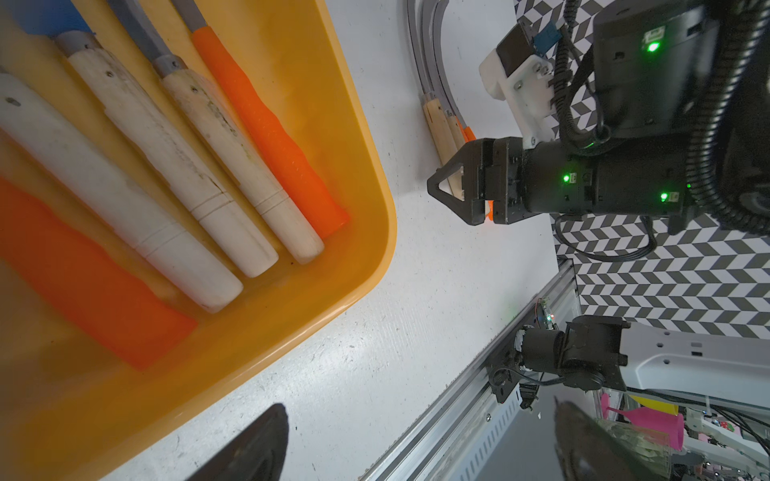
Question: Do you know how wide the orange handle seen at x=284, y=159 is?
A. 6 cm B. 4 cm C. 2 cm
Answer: C. 2 cm

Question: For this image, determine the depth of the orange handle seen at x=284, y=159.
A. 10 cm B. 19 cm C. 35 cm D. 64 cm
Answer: B. 19 cm

